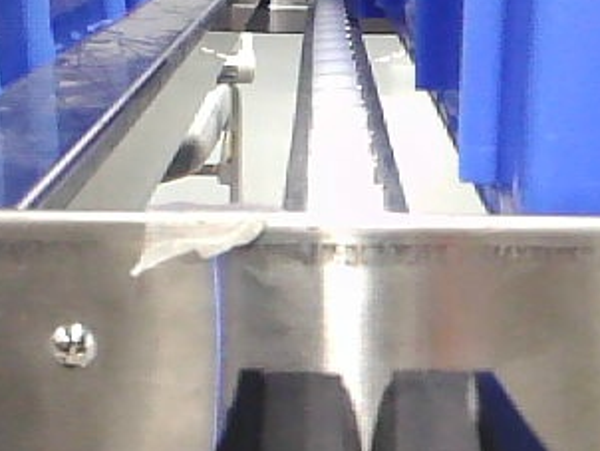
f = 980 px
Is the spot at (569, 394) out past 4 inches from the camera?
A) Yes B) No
A
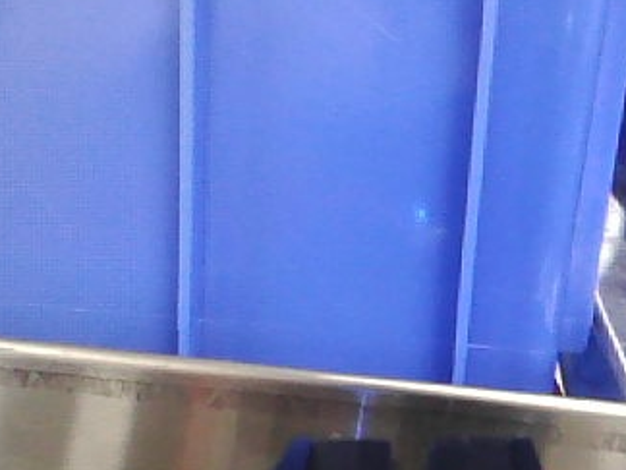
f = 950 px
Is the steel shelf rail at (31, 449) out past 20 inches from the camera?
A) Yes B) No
B
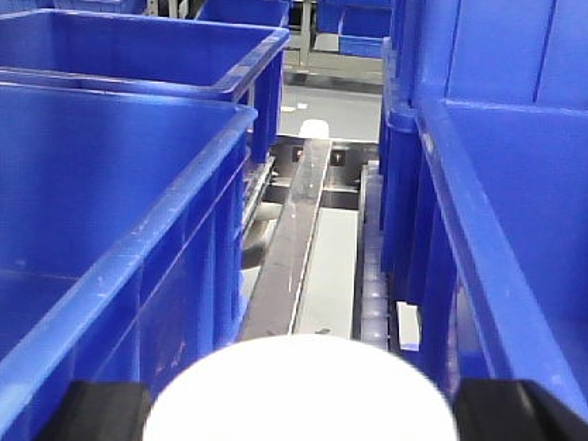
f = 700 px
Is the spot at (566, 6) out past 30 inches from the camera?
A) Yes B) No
B
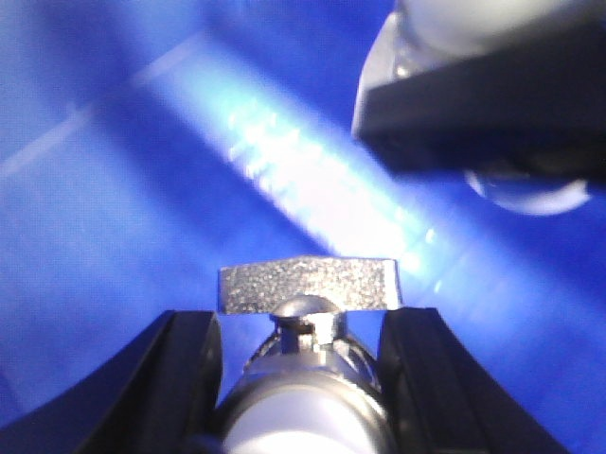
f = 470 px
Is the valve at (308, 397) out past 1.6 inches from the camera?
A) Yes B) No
A
